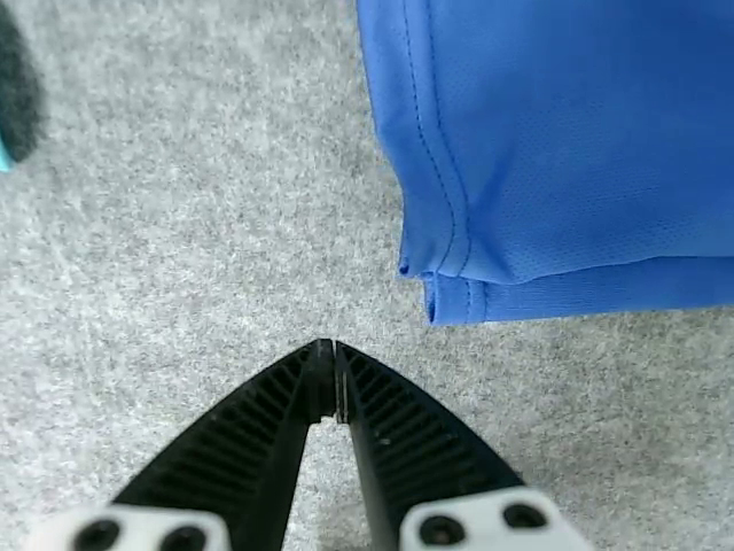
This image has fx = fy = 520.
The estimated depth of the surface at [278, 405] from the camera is 105 mm.
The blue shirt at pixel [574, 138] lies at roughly 153 mm from the camera.
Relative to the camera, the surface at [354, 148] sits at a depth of 158 mm.
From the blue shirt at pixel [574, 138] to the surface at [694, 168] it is 37 mm.
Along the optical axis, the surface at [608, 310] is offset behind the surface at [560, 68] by 25 mm.
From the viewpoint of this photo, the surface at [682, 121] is 150 mm away.
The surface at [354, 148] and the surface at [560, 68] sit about 62 mm from each other.
